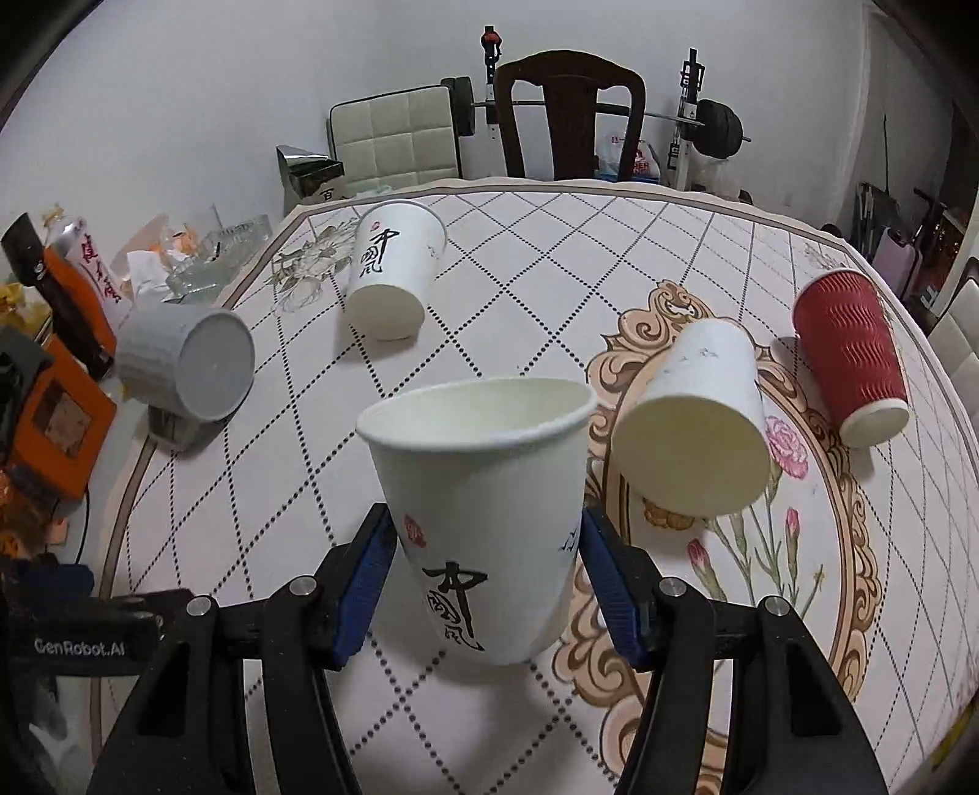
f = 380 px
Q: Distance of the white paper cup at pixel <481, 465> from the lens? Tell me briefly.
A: Roughly 0.078 m.
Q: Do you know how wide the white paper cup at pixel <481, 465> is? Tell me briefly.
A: About 0.052 m, judging by the image.
